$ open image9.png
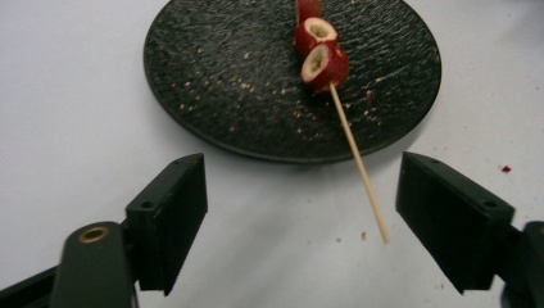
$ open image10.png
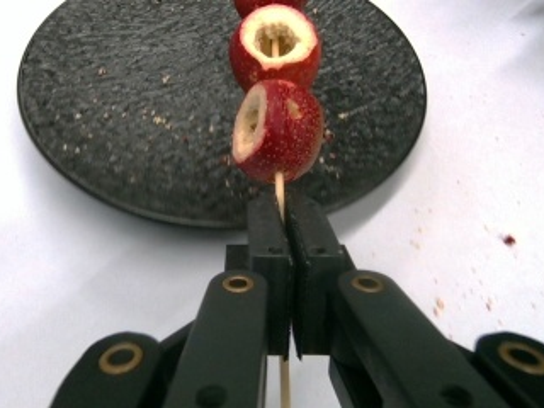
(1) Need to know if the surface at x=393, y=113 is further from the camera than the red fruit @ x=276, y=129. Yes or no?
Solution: Yes.
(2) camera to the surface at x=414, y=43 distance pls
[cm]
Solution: 25.6
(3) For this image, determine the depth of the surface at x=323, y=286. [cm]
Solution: 7.6
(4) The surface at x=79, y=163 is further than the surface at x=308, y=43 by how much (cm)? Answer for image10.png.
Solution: 4.9
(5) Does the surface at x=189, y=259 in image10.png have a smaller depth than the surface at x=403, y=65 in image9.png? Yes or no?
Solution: Yes.
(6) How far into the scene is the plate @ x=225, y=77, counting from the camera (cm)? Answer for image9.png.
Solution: 19.2
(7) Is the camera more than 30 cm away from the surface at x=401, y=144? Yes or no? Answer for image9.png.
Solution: No.
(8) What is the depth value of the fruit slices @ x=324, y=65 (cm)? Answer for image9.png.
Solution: 17.1
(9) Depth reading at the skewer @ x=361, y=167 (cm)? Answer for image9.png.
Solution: 15.0
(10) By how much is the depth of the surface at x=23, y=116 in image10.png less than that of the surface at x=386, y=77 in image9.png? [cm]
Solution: 4.0
